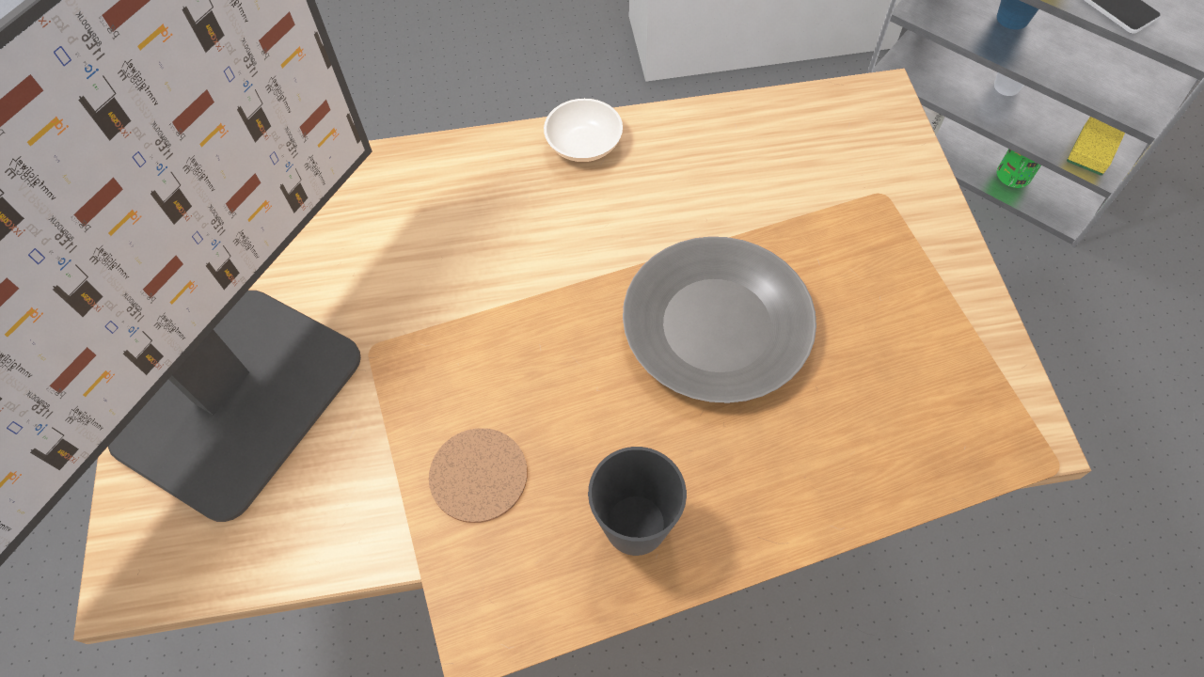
Prompt: Give me the depth of the cup at pixel column 637, row 498. Reply in plain English.
Response: The camera is 0.807 meters from the cup at pixel column 637, row 498.

Prompt: distance camera the bowl at pixel column 583, row 130
Reply in plain English.
Response: It's 1.035 meters away.

Prompt: Tell me: the coaster at pixel column 478, row 475 or the monitor at pixel column 162, row 244, which is nearer the camera? Reply in plain English.
Response: The monitor sits closer.

Prompt: The point at column 40, row 436 is it farther from camera than the point at column 1122, row 429? True or false?
Response: false

Prompt: the depth at the point at column 57, row 462? Reply in plain English.
Response: I'd estimate 0.687 meters.

Prompt: Quick sanity check: the point at column 171, row 56 more than 0.8 meters out from the camera? True or false?
Response: false

